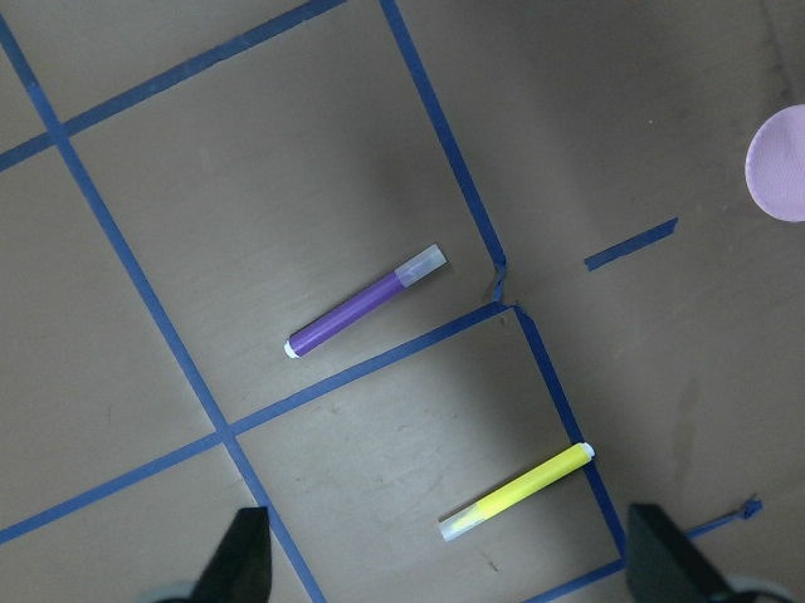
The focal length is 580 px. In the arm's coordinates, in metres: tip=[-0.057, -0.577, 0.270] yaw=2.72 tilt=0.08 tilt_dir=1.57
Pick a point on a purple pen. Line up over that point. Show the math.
Purple pen: at (432, 258)
Where the gripper would land: (410, 317)
Offset right in the picture ≈ 0.015 m
Offset up in the picture ≈ 0.044 m
Picture right, in the arm's axes = (cos(yaw), sin(yaw)) = (cos(2.72), sin(2.72)) = (-0.912, 0.409)
Picture up, in the arm's axes = (-sin(yaw), cos(yaw)) = (-0.409, -0.912)
Move = offset right × picture right + offset up × picture up = 0.015 × (-0.912, 0.409) + 0.044 × (-0.409, -0.912) = (-0.032, -0.034) m
New position = tip + move = (-0.057, -0.577) + (-0.032, -0.034) = (-0.089, -0.611) m
Distance to move = √((-0.032)² + (-0.034)²) = 0.047 m
Lined up to begin with (within 0.02 m)? 0.047 ≥ 0.02, so no
